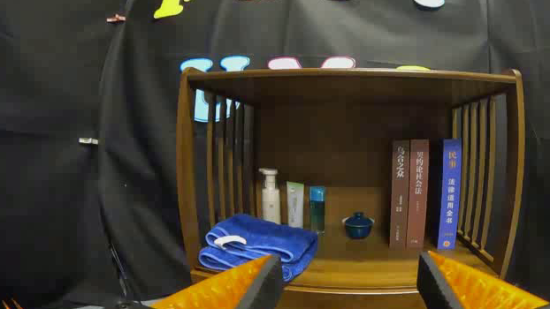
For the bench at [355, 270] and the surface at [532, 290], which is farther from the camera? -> The surface at [532, 290] is deeper.
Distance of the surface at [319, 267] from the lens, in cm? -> Roughly 49.4 centimetres.
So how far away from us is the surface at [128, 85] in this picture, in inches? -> About 49.8 inches from the camera.
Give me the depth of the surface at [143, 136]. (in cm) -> Approximately 124.6 centimetres.
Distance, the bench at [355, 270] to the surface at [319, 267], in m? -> Around 0.066 metres.
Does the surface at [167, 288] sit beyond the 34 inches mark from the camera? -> Yes
